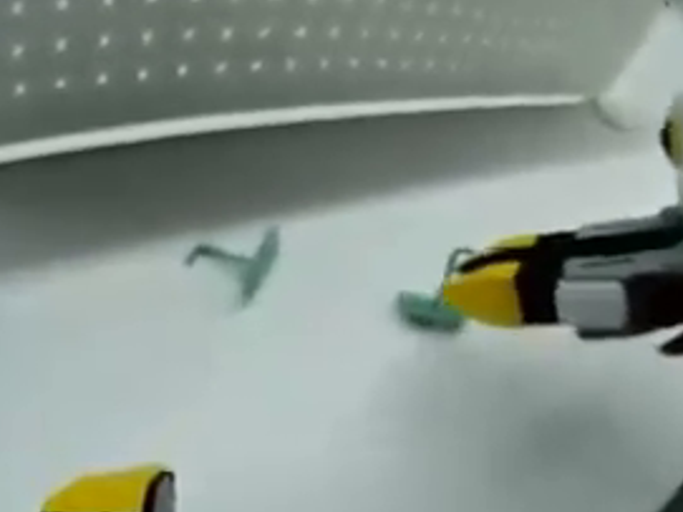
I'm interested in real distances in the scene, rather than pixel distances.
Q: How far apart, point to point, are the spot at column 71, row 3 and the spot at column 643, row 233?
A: 318 millimeters.
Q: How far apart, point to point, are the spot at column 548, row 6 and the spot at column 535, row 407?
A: 346 millimeters.
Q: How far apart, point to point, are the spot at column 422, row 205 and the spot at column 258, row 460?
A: 216 millimeters.
